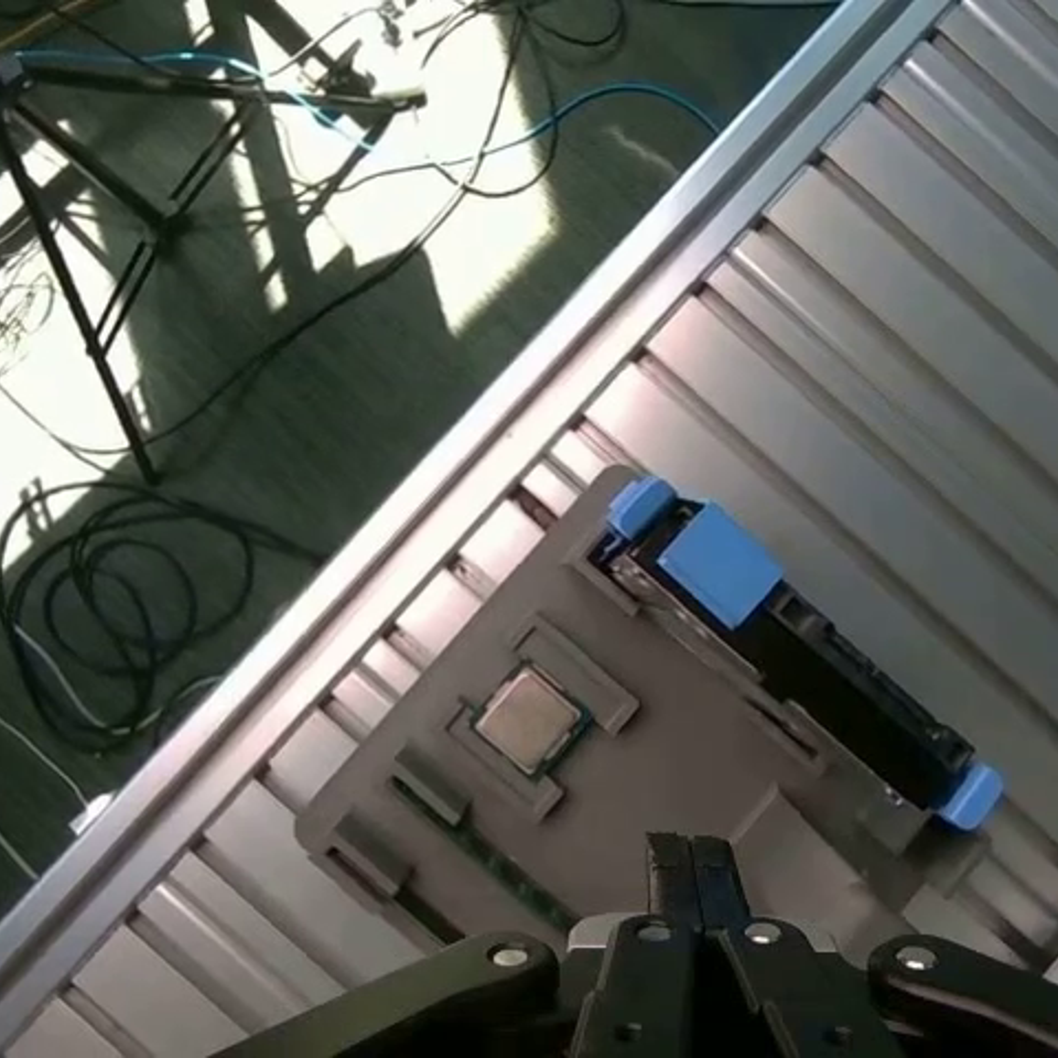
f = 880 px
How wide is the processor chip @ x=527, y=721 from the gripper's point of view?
3.6 centimeters.
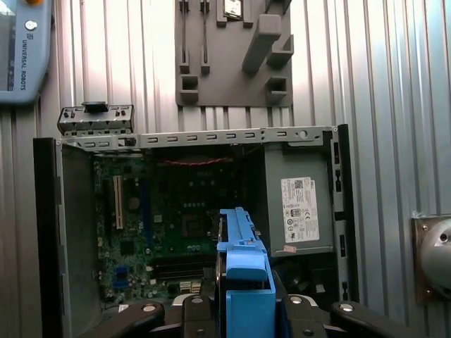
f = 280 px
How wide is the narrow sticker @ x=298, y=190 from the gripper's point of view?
4.1 centimeters.
